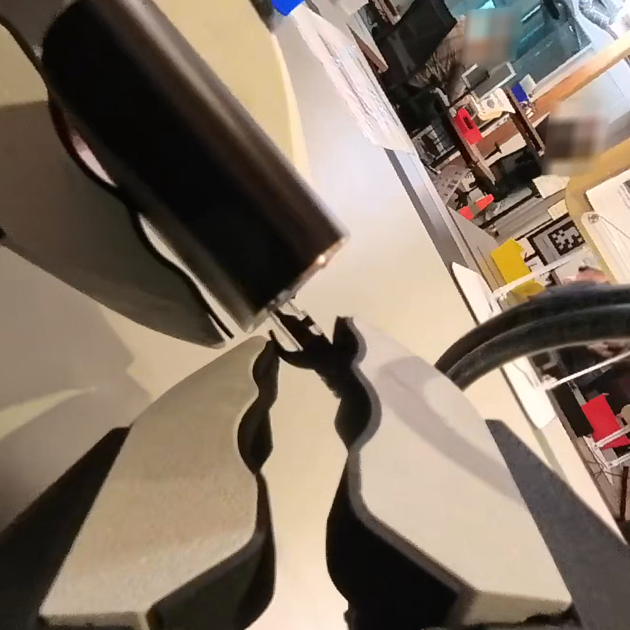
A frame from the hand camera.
Pick the nearer of the surface at [534, 370] and the surface at [98, 181].
Going with the surface at [98, 181].
Can you tell if the surface at [102, 201] is more than 25 centimeters away from the camera?
No.
Give an estimate of the distance between the surface at [362, 323] and the surface at [534, 370].
Roughly 66.4 centimeters.
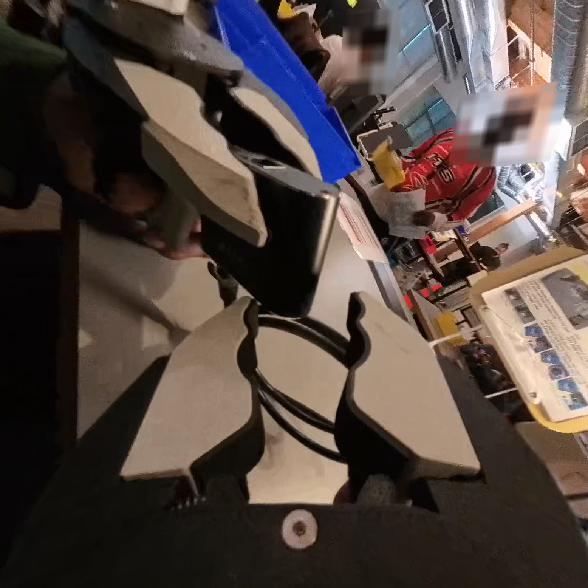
Pick the nearer of the surface at [281, 102] and the surface at [165, 304].
Going with the surface at [281, 102].
Can you tell if the surface at [422, 189] is more than 100 centimeters away from the camera?
Yes.
Give an estimate of the distance between the surface at [318, 60] and the surface at [422, 189].
Roughly 103.1 centimeters.
